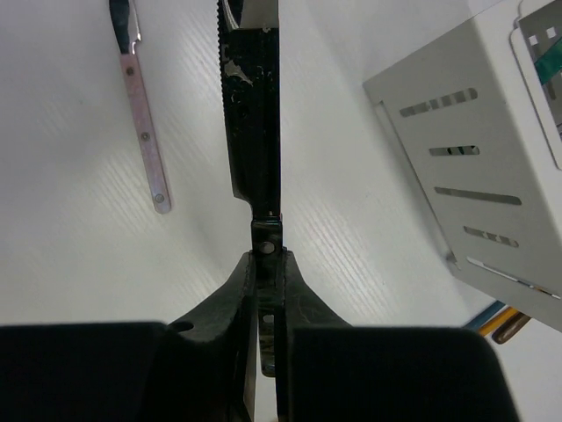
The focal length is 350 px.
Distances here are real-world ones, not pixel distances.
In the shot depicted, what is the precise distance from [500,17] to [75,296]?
0.321m

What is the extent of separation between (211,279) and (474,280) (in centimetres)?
21.2

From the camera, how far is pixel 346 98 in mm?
273

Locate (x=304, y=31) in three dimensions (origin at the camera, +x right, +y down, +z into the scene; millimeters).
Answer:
(16, -138, 262)

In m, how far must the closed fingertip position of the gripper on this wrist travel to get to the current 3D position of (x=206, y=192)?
0.135

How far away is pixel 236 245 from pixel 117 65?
0.520ft

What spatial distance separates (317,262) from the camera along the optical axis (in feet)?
0.951

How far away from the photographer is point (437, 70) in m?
0.185

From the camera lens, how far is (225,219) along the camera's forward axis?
0.274 metres

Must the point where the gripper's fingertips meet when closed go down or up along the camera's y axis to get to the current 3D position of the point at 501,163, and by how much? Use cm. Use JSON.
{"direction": "up", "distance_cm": 4.6}

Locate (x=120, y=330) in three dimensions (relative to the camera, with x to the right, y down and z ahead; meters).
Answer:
(-0.016, 0.011, 0.034)

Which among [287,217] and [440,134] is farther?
[287,217]

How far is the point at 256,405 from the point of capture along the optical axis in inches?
3.60

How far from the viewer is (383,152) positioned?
28.4 cm

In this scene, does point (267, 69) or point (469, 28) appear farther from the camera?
point (469, 28)

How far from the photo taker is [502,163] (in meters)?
0.179

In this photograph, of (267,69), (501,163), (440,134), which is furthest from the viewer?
(440,134)

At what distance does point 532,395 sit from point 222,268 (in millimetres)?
334

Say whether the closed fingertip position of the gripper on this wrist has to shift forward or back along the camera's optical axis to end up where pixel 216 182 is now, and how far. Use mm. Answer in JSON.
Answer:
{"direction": "forward", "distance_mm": 119}

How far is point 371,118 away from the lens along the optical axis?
27.9 cm

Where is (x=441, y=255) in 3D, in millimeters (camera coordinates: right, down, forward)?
(140, 37, 306)

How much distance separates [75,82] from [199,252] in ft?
0.499

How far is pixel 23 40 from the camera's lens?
0.774ft

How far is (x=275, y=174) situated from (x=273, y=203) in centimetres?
1.1

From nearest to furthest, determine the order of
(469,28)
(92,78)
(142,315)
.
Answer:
1. (469,28)
2. (92,78)
3. (142,315)

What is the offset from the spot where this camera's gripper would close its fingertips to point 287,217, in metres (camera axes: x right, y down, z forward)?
(0.009, -0.016, 0.131)

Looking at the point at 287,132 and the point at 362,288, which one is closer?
the point at 287,132
